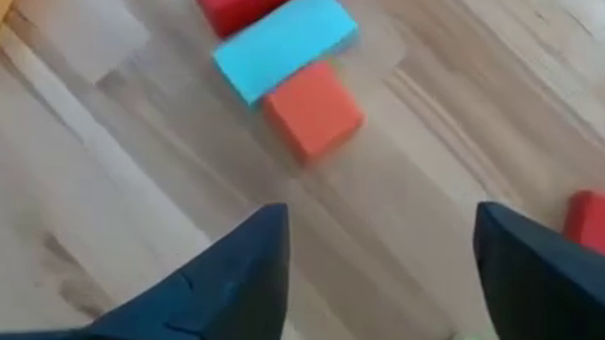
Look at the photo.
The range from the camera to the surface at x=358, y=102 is 245 millimetres.
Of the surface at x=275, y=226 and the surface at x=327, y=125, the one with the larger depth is the surface at x=327, y=125.
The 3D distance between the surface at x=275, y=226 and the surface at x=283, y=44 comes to 150 millimetres.
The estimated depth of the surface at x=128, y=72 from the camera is 244 millimetres.
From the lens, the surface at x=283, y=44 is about 230 millimetres away.
